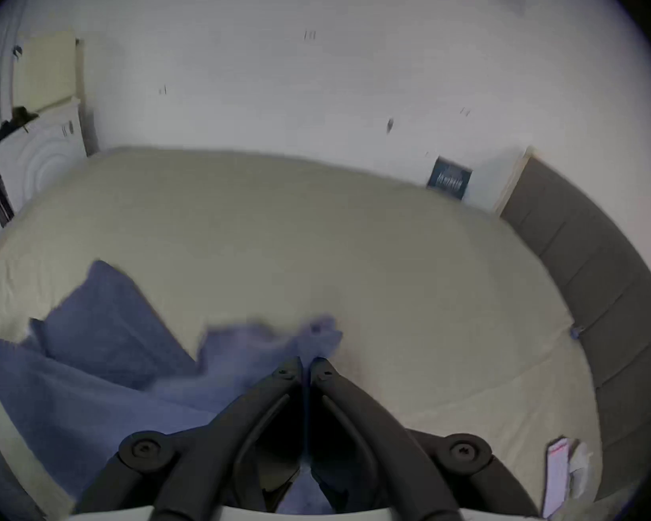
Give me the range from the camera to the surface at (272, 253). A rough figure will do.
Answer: 15 in.
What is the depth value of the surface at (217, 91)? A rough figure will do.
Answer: 26 in.
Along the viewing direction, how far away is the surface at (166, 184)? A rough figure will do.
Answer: 19 in.
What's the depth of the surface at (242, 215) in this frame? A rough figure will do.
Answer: 17 in.
